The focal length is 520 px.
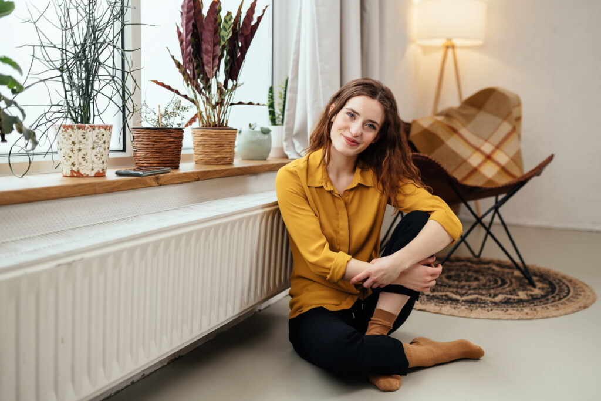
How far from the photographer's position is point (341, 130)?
61.2 inches

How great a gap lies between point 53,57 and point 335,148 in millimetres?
855

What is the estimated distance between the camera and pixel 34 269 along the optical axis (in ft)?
3.02

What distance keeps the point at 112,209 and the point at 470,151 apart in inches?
84.7

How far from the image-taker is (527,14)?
3758 mm

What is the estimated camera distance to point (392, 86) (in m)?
2.96

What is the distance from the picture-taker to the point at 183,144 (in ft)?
6.91

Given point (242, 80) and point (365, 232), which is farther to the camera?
point (242, 80)

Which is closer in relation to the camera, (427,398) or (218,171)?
(427,398)

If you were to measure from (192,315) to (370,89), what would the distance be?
827 millimetres

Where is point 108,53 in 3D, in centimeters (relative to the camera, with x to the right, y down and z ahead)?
(-61, -47, 166)

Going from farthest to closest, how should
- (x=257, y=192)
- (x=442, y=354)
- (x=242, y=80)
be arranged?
(x=242, y=80) → (x=257, y=192) → (x=442, y=354)

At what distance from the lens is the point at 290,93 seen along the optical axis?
2.34 m

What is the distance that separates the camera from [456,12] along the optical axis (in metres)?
3.41

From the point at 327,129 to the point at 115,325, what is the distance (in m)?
0.89

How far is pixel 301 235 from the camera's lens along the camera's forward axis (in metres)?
1.52

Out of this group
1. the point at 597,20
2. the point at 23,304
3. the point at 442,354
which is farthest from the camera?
the point at 597,20

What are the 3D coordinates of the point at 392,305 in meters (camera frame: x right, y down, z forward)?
(0.28, 0.31, 1.55)

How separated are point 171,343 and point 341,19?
5.36 ft

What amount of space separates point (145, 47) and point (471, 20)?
2.43 meters

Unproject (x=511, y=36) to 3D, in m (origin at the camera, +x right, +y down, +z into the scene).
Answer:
(1.55, -1.21, 3.83)

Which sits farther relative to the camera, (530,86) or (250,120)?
(530,86)

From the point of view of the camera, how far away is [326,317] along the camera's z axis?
4.90 feet
